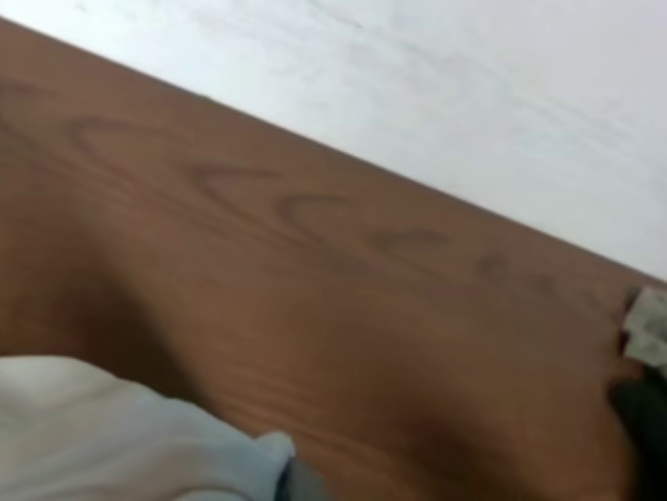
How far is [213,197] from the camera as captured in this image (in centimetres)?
57.8

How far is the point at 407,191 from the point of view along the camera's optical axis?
2.384 feet

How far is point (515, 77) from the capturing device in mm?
636

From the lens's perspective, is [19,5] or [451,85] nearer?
[19,5]

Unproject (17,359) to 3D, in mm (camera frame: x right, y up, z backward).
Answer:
(-200, -69, -390)

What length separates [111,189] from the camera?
0.525m

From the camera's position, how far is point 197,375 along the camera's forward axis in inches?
18.83

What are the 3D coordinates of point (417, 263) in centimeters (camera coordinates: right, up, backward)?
(8.3, -1.3, -67.3)

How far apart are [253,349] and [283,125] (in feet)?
0.856

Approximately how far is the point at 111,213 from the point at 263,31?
8.51 inches

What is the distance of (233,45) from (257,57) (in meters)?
0.025

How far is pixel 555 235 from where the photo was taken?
82.3 cm

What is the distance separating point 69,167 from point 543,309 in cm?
51.5

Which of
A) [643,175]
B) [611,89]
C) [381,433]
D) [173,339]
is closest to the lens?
[173,339]

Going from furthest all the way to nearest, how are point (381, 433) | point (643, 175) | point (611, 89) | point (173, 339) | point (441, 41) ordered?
point (643, 175) > point (611, 89) > point (441, 41) > point (381, 433) > point (173, 339)

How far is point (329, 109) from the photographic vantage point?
658mm

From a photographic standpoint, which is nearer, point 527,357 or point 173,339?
point 173,339

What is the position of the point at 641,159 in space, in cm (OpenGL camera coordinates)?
(32.3, 9.6, -72.5)

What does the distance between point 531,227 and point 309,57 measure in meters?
0.363

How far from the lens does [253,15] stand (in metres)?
0.572

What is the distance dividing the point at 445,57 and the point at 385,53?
0.055m

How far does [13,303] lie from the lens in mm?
431

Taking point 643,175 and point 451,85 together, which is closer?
point 451,85
